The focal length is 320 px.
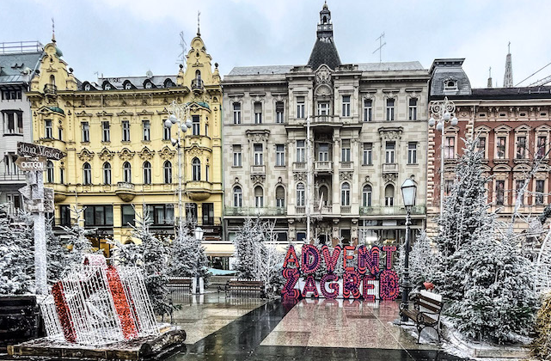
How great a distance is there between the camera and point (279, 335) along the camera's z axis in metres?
8.08

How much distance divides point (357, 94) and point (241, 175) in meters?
12.9

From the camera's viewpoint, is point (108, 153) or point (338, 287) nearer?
point (338, 287)

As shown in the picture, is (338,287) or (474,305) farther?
(338,287)

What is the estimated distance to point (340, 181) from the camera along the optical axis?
28492 mm

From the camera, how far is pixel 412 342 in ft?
23.6

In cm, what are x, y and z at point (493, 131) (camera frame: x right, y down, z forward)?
(1848, -418, 2503)

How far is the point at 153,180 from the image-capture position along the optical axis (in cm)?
3150

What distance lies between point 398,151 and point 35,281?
26211 millimetres

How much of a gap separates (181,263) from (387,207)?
60.2ft

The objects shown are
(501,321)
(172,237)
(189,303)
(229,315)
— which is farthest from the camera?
(172,237)

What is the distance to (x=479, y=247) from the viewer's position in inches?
271

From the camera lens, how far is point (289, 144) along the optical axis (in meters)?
29.4

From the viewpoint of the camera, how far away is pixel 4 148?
32862 mm

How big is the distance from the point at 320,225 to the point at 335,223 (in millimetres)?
1471

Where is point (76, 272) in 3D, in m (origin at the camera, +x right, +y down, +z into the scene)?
(-4.00, 1.92, 6.95)

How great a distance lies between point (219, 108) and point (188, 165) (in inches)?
236

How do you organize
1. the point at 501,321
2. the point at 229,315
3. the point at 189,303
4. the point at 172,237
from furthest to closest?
the point at 172,237 > the point at 189,303 > the point at 229,315 > the point at 501,321

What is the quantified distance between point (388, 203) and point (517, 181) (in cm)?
1074

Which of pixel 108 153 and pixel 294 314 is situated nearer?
pixel 294 314

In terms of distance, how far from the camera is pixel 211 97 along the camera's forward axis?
30.9 meters

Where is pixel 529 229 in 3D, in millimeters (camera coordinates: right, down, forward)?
(9256, 1756, 10408)

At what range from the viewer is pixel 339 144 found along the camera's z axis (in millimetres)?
28563
